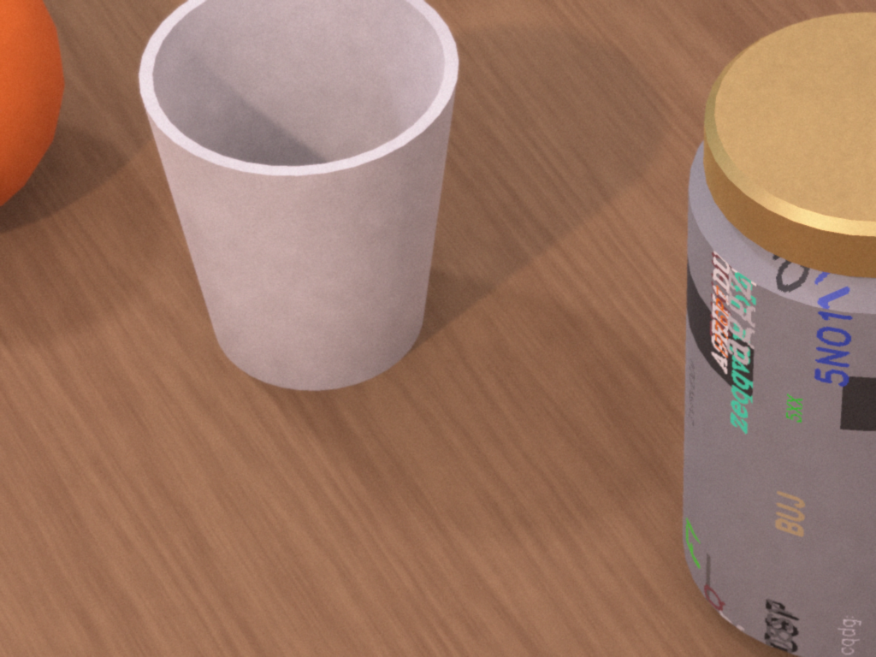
depth of the cup at (x=308, y=233) = 0.828 m.
depth reading for the surface at (x=355, y=299) = 0.850 m.
the surface at (x=15, y=482) camera range = 0.857 m.
the surface at (x=772, y=425) → the cup at (x=308, y=233) length = 0.125 m.
deeper object, the surface at (x=150, y=4) vs the surface at (x=771, y=116) = The surface at (x=150, y=4).
camera-to-surface at (x=678, y=369) distance = 0.875 m.
